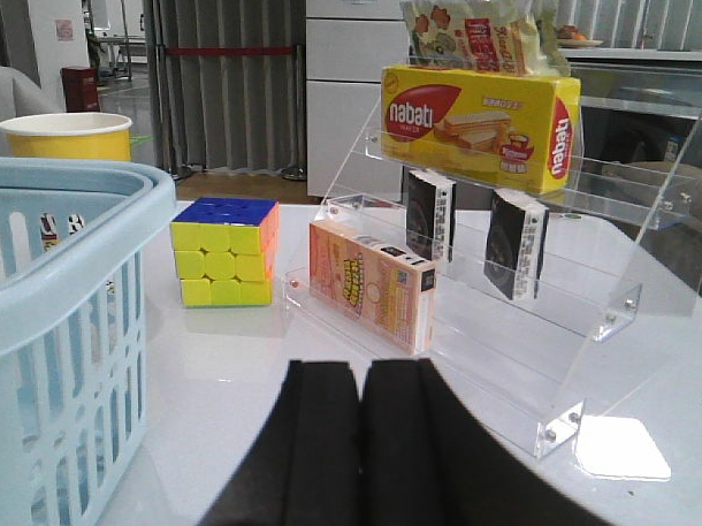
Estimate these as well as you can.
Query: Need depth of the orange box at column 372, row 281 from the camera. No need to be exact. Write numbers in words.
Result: fifty-one centimetres
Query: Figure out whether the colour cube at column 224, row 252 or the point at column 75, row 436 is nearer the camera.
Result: the point at column 75, row 436
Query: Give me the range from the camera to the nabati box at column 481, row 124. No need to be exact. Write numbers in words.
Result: forty-nine centimetres
